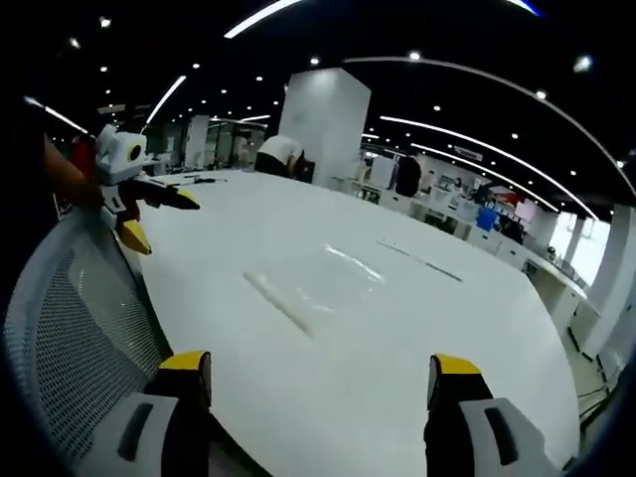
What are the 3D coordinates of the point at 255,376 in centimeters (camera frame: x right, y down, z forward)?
(-6.3, 12.5, 17.8)

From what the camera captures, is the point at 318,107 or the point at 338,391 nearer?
the point at 338,391

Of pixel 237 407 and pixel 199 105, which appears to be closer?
pixel 237 407

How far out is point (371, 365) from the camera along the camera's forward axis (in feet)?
0.697

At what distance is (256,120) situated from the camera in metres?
4.538

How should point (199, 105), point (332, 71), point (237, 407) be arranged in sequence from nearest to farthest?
1. point (237, 407)
2. point (332, 71)
3. point (199, 105)

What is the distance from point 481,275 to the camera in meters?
0.465

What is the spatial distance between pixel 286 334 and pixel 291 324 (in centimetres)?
1.8

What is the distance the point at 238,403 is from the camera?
0.146m

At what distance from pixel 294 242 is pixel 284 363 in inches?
11.23

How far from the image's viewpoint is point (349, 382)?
189 millimetres

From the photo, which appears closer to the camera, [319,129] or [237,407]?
[237,407]

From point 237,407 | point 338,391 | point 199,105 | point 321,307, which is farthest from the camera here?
point 199,105

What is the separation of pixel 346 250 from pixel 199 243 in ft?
1.021

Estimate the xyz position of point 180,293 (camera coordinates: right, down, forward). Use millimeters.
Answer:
(-197, 61, 251)

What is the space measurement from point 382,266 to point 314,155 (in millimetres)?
2562

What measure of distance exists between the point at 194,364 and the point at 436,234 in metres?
0.825

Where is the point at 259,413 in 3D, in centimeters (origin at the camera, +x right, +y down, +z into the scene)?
(-5.3, 14.6, 14.3)

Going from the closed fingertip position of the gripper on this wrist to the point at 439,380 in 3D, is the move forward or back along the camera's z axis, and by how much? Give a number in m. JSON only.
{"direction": "back", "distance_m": 0.057}

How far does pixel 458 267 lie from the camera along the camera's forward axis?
48.6 cm

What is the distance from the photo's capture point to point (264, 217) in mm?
562

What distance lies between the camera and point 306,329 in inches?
9.79

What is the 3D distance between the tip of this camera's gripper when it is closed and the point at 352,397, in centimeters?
10.4

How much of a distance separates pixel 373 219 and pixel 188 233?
1.863 feet

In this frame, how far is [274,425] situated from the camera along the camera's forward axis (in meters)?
0.135

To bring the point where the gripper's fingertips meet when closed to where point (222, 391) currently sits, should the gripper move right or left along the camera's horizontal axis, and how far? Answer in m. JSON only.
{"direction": "left", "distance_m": 0.103}

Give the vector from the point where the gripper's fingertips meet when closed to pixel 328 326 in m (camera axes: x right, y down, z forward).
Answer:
(0.001, 0.041, 0.131)
